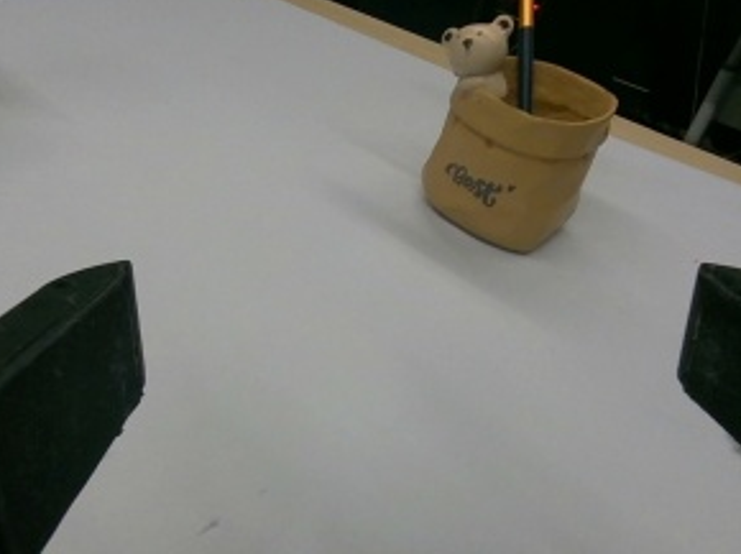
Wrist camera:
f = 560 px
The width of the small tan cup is 73 mm.
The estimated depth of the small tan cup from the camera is 259 mm.
